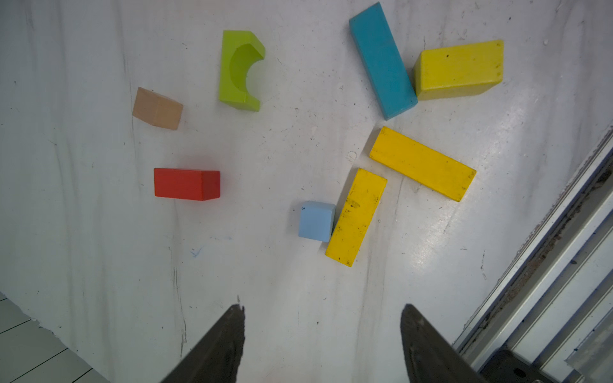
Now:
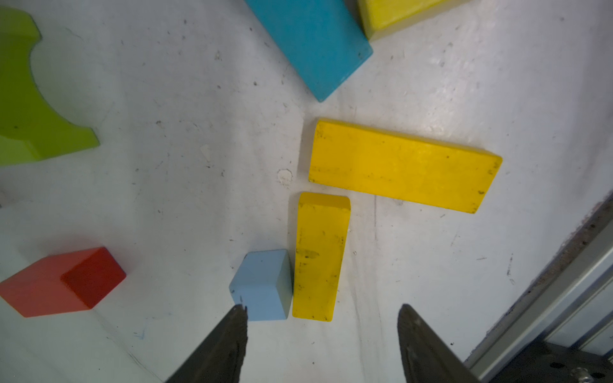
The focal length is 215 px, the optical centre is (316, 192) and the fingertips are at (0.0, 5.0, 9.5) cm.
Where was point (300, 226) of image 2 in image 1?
[354, 183]
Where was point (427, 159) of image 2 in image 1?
[435, 160]
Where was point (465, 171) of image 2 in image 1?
[455, 173]
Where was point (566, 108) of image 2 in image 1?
[513, 158]
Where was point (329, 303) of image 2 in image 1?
[354, 248]
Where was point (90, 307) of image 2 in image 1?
[201, 200]
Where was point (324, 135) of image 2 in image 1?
[385, 133]
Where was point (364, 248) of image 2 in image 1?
[386, 218]
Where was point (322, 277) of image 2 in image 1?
[356, 225]
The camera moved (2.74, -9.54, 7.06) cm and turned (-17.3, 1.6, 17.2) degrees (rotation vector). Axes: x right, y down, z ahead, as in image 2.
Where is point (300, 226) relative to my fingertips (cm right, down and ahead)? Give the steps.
Same point in image 1: (354, 183)
Lens distortion: small
Without the rotation = (354, 183) rotated by (17.3, -1.6, -17.2) degrees = (335, 105)
Parallax in y = 105 - 226 = -121 px
Pixels from centre = 105 - 192 = -87 px
Depth = (focal length × move down - pixels from centre × move ahead) / parallax = (215 × (-9.54) - (-87) × 7.06) / (-121) = (-2051.1 - (-614.22)) / (-121) = -1436.88 / (-121) = 11.9 cm
Right of the camera = (x - centre x) × depth / focal length = (300 - 316) × 11.9 / 215 = -0.9 cm
Down from the camera = (y - centre y) × depth / focal length = (226 - 192) × 11.9 / 215 = 1.9 cm
Offset = (right, down, depth) - fingertips = (-0.9, 1.9, 11.9) - (0.0, 5.0, 9.5) = (-0.9, -3.1, 2.4) cm
Between the fingers? no
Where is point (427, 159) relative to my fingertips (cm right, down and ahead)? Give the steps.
Same point in image 1: (435, 160)
Lens distortion: small
Without the rotation = (435, 160) rotated by (17.3, -1.6, -17.2) degrees = (415, 52)
Parallax in y = 52 - 159 = -107 px
Pixels from centre = 52 - 192 = -140 px
Depth = (focal length × move down - pixels from centre × move ahead) / parallax = (215 × (-9.54) - (-140) × 7.06) / (-107) = (-2051.1 - (-988.4)) / (-107) = -1062.7 / (-107) = 9.9 cm
Right of the camera = (x - centre x) × depth / focal length = (427 - 316) × 9.9 / 215 = 5.1 cm
Down from the camera = (y - centre y) × depth / focal length = (159 - 192) × 9.9 / 215 = -1.5 cm
Offset = (right, down, depth) - fingertips = (5.1, -1.5, 9.9) - (0.0, 5.0, 9.5) = (5.1, -6.5, 0.4) cm
Between the fingers? no
